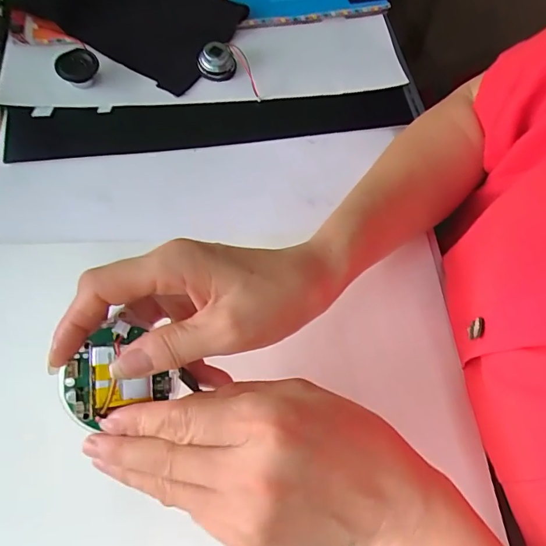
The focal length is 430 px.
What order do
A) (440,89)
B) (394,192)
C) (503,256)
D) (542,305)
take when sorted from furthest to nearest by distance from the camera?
(440,89) → (394,192) → (503,256) → (542,305)

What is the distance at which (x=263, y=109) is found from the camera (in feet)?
1.324

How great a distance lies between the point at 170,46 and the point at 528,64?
39.0 centimetres

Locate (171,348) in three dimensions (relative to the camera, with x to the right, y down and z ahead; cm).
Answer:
(-5.0, 3.7, 21.1)

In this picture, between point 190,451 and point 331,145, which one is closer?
point 190,451

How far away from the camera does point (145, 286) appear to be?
8.26 inches

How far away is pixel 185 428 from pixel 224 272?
0.074 metres

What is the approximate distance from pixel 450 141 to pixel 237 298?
0.702ft

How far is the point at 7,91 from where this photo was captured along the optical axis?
38.4cm

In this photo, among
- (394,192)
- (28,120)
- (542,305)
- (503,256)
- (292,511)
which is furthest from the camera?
(28,120)

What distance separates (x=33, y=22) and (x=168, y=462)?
434 mm

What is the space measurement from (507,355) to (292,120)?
284mm

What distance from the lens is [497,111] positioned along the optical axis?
0.299 meters

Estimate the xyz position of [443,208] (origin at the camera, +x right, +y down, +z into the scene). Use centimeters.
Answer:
(13.0, -4.9, 32.7)

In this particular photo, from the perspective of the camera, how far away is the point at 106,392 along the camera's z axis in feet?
0.709

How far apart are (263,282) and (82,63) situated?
0.309 metres

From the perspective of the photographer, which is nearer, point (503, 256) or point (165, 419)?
point (165, 419)

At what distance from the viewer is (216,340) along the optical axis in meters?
0.207

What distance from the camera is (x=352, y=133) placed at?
1.268 feet

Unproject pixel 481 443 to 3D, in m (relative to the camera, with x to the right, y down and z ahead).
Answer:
(0.139, 0.114, 0.288)

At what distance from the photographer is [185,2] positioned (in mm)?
457

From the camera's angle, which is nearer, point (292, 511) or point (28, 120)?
point (292, 511)

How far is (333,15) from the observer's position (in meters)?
0.438
